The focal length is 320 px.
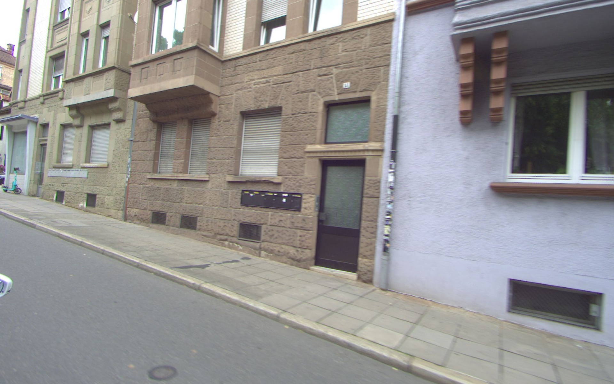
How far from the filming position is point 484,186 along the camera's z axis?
5.27 m

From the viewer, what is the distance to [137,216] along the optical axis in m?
10.4

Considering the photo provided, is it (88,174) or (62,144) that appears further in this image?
(62,144)

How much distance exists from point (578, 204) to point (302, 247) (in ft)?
15.7

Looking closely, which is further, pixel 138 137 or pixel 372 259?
pixel 138 137

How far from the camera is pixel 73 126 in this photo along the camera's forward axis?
1372 centimetres

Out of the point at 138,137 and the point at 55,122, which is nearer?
the point at 138,137

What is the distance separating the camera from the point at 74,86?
12.3 metres

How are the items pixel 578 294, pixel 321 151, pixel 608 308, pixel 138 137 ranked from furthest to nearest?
pixel 138 137 → pixel 321 151 → pixel 578 294 → pixel 608 308

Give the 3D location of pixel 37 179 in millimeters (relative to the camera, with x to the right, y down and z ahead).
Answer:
(-12803, -975, 14893)

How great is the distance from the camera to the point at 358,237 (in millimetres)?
6486

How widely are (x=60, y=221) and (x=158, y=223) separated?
2615mm

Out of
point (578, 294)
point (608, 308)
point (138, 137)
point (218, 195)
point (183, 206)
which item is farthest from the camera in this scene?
point (138, 137)

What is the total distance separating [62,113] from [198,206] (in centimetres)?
996

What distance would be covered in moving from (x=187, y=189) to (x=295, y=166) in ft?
12.4

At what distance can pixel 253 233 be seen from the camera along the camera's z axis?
8.43 meters

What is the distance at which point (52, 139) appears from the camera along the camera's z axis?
14.3m

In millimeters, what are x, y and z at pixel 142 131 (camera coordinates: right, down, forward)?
(-5508, -2213, 10475)

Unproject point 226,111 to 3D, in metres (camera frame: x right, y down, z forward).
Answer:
(-2.19, -2.31, 8.50)

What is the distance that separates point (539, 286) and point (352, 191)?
353 centimetres

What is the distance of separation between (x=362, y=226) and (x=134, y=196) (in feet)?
26.5

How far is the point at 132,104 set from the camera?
35.9 feet

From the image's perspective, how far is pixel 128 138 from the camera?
35.9 ft
